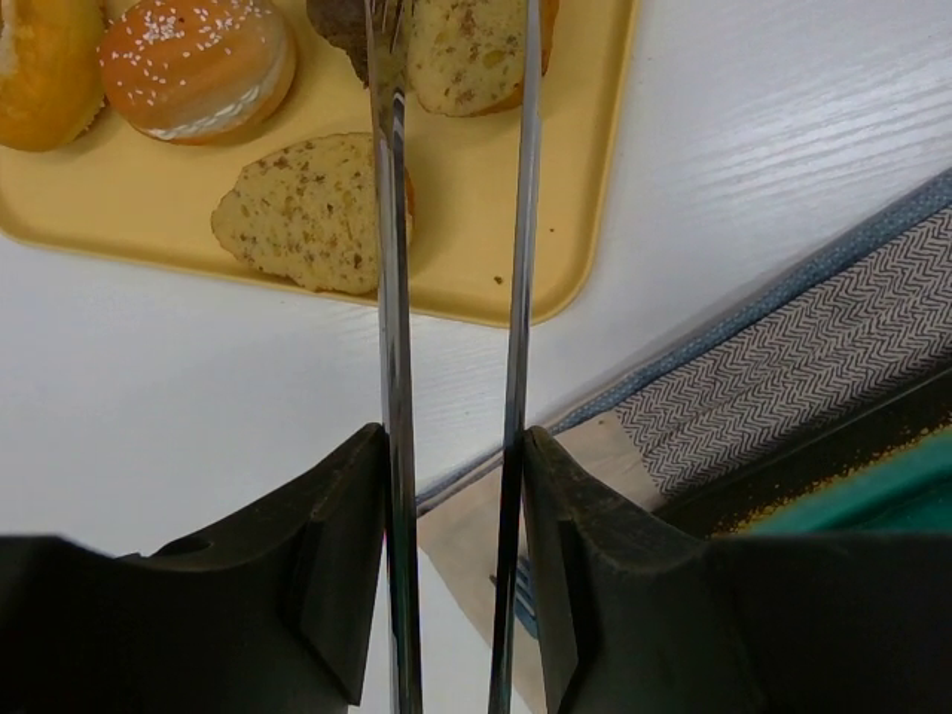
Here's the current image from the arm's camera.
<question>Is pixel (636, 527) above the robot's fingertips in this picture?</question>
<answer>no</answer>
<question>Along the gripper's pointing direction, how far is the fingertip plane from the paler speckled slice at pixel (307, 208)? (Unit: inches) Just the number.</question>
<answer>4.6</answer>
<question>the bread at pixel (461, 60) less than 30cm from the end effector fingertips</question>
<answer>yes</answer>
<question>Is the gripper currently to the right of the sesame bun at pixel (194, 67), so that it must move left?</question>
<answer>yes</answer>
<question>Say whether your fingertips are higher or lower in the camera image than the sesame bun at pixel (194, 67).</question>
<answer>lower</answer>
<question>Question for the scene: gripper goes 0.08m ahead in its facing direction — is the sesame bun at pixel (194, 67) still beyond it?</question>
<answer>yes</answer>
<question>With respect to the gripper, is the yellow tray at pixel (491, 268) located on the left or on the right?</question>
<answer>right</answer>
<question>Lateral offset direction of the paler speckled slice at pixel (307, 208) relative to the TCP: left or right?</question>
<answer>left</answer>
